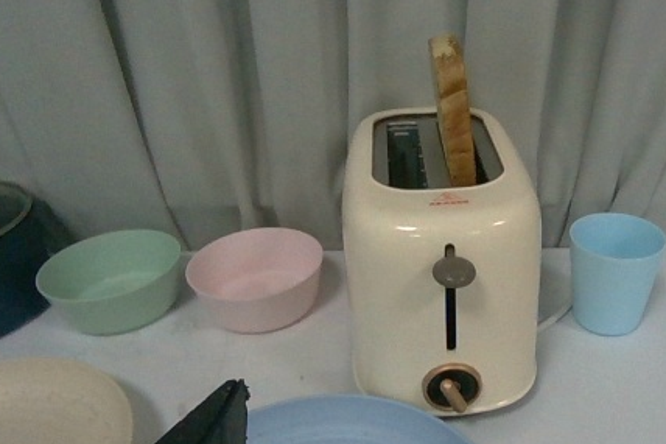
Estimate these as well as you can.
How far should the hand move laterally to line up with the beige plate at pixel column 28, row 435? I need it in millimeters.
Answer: Left by 285 mm.
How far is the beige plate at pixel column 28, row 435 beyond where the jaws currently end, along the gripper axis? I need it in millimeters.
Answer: 226 mm.
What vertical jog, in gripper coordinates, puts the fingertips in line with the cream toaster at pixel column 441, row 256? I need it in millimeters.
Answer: Down by 121 mm.
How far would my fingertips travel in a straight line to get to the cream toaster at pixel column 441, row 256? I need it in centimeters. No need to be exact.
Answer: 27 cm.
